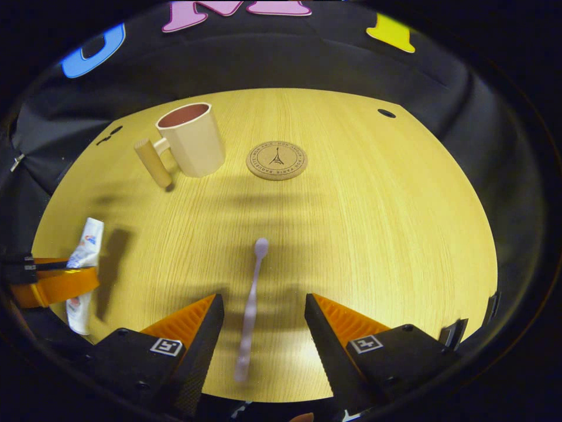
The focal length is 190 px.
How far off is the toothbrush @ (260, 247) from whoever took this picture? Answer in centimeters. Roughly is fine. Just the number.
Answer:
20
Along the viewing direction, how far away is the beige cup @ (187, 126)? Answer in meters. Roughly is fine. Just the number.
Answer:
0.19
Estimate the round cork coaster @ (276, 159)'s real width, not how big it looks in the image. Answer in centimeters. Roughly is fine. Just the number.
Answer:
9
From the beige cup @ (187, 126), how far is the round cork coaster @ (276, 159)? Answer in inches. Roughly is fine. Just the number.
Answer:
5
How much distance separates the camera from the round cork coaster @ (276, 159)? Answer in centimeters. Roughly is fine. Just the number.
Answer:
26
